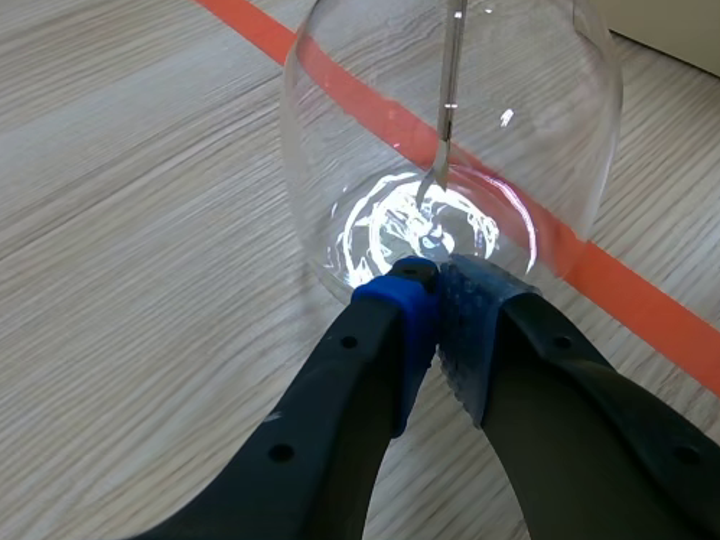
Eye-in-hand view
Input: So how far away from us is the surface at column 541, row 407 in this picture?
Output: Estimated at 9 centimetres.
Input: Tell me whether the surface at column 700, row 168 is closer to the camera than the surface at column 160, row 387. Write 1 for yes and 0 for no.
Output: 0
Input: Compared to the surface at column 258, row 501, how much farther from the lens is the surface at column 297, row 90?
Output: Roughly 8 centimetres.
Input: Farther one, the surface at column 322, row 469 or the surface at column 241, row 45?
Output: The farther one is the surface at column 241, row 45.
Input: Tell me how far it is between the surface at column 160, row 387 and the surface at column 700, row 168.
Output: My estimate is 21 centimetres.
